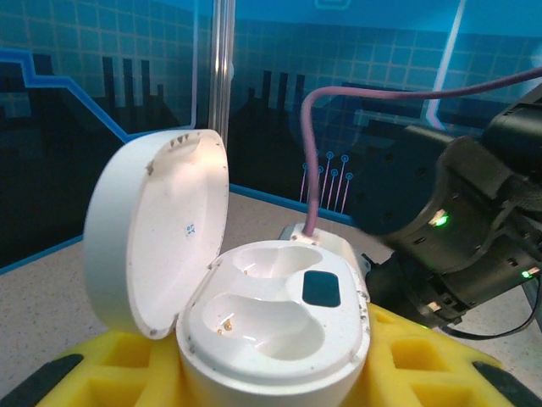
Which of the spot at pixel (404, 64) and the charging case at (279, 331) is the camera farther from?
spot at pixel (404, 64)
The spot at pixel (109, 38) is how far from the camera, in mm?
562
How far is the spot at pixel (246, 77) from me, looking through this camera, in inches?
32.2
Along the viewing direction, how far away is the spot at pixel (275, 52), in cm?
76.8
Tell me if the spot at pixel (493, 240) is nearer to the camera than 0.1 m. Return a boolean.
False
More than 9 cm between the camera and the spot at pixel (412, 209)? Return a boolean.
True
